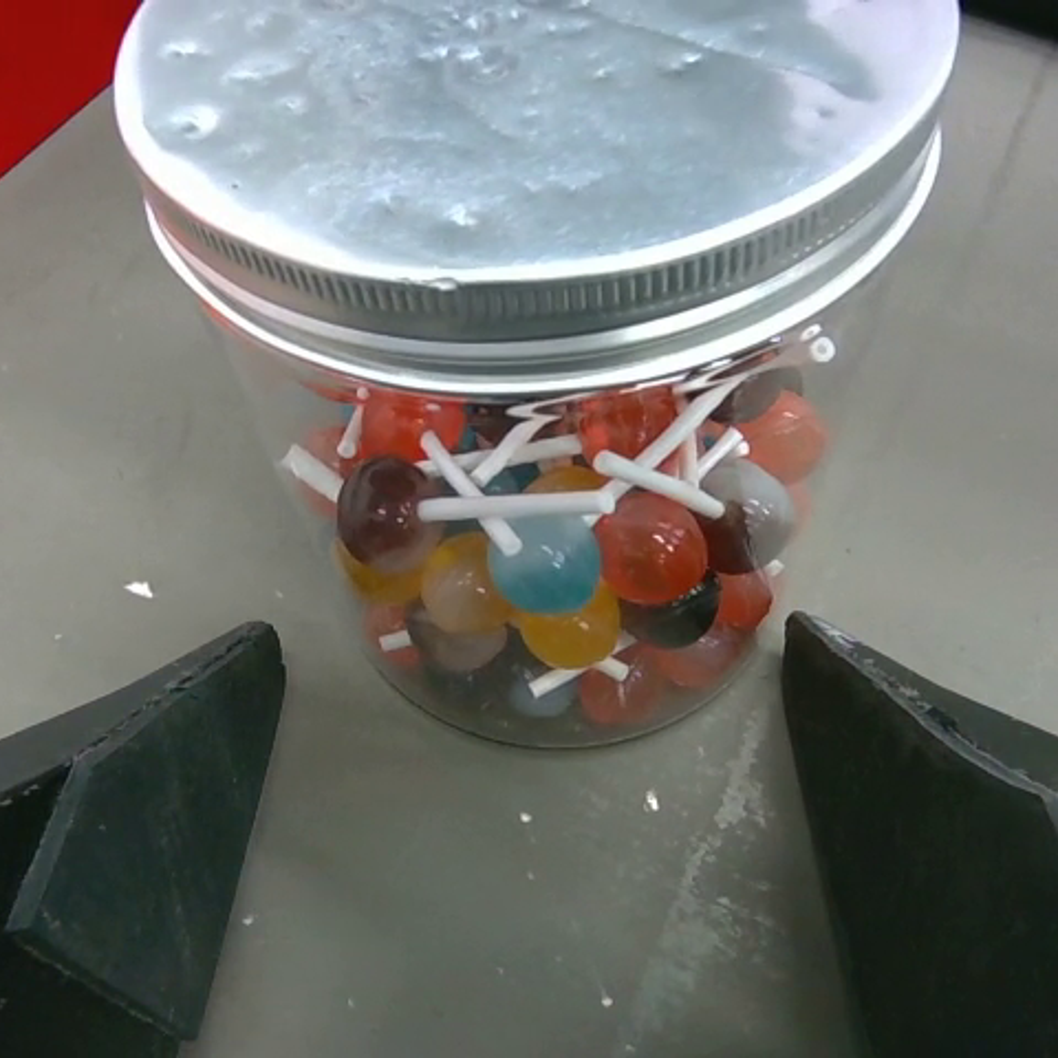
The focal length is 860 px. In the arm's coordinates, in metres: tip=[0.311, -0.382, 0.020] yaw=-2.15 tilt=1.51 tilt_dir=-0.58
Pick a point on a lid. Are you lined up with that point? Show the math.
Lid: pixel (474, 197)
Where the gripper would land if lowered straight down: (528, 641)
Error right in the picture ≈ 0.005 m (as if seen from straight overhead; perspective puts the point's pixel left of the landing spot)
Error up in the picture ≈ -0.011 m (as if seen from straight overhead; perspective puts the point's pixel above the landing spot)
Picture right, in the arm's axes = (cos(yaw), sin(yaw)) = (cos(-2.15), sin(-2.15)) = (-0.547, -0.837)
Picture up, in the arm's axes = (-sin(yaw), cos(yaw)) = (0.837, -0.547)
Move = error right · picture right + error up · picture up = 0.005 · (-0.547, -0.837) + (-0.011) · (0.837, -0.547) = (-0.012, 0.002) m
Target = tip + move = (0.311, -0.382) + (-0.012, 0.002) = (0.299, -0.380) m
Distance to move = √((-0.012)² + 0.002²) = 0.012 m
Lined up (within 0.02 m)? 0.012 < 0.02, so yes
